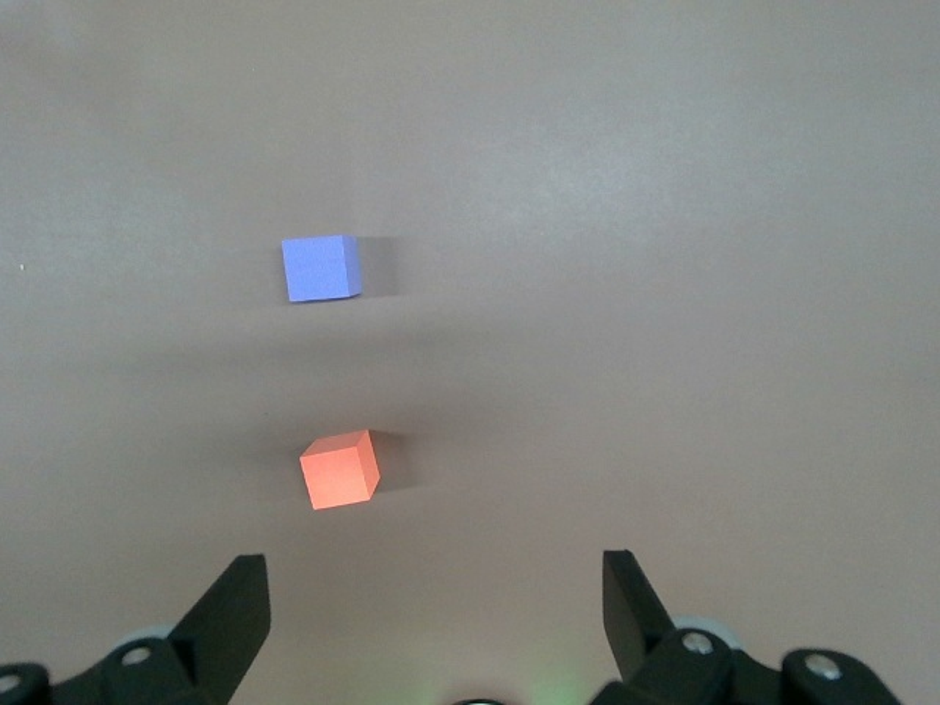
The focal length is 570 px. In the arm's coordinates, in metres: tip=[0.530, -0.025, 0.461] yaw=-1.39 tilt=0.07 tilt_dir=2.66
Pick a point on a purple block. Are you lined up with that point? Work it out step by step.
Purple block: at (320, 266)
Going straight down, the gripper lands at: (478, 336)
Offset right in the picture ≈ -0.147 m
Offset up in the picture ≈ 0.078 m
Picture right, in the arm's axes = (cos(yaw), sin(yaw)) = (cos(-1.39), sin(-1.39)) = (0.180, -0.984)
Picture up, in the arm's axes = (-sin(yaw), cos(yaw)) = (0.984, 0.180)
Move = offset right * picture right + offset up * picture up = -0.147 * (0.180, -0.984) + 0.078 * (0.984, 0.180) = (0.050, 0.159) m
Target = tip + move = (0.530, -0.025) + (0.050, 0.159) = (0.580, 0.134) m
Length of the move = sqrt(0.050^2 + 0.159^2) = 0.167 m
Lined up (within 0.02 m)? 0.167 >= 0.02, so no
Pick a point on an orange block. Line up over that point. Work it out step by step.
Orange block: at (340, 467)
Going straight down, the gripper lands at: (478, 336)
Offset right in the picture ≈ -0.142 m
Offset up in the picture ≈ -0.128 m
Picture right, in the arm's axes = (cos(yaw), sin(yaw)) = (cos(-1.39), sin(-1.39)) = (0.180, -0.984)
Picture up, in the arm's axes = (-sin(yaw), cos(yaw)) = (0.984, 0.180)
Move = offset right * picture right + offset up * picture up = -0.142 * (0.180, -0.984) + (-0.128) * (0.984, 0.180) = (-0.152, 0.117) m
Target = tip + move = (0.530, -0.025) + (-0.152, 0.117) = (0.378, 0.092) m
Length of the move = sqrt((-0.152)^2 + 0.117^2) = 0.192 m
Lined up already (within 0.02 m)? 0.192 >= 0.02, so no
